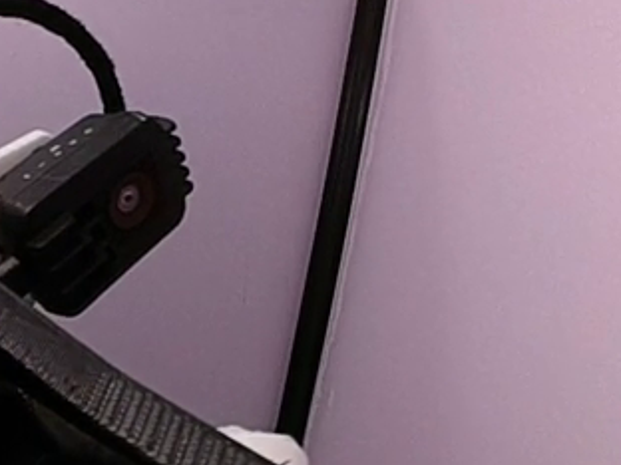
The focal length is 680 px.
How far off is the point at <243, 171> from whoever took this picture?
A: 163.1 centimetres
B: 79.9 centimetres
Answer:
B: 79.9 centimetres
Camera-to-point at <227, 420> range?
A: 144.5 centimetres
B: 84.3 centimetres
Answer:
B: 84.3 centimetres
Less than 100 centimetres from the camera: is that where the point at <464, 307> is?
A: Yes
B: No
Answer:
A: Yes
Estimate depth: the point at <196, 80>.
A: 8.3 centimetres
B: 17.2 centimetres
C: 35.4 centimetres
D: 72.8 centimetres
Answer:
D: 72.8 centimetres
Tell me how far it is between the point at <532, 142> and the point at <196, 80>.
A: 55.2 centimetres
B: 25.9 centimetres
C: 37.8 centimetres
Answer:
C: 37.8 centimetres
Compare the depth of the point at <532, 142> and the point at <333, 154>; which is closer to the camera?
A: the point at <532, 142>
B: the point at <333, 154>
Answer:
A: the point at <532, 142>
Please report the distance between the lens and the point at <562, 434>.
A: 41.5 centimetres
B: 66.4 centimetres
Answer:
B: 66.4 centimetres
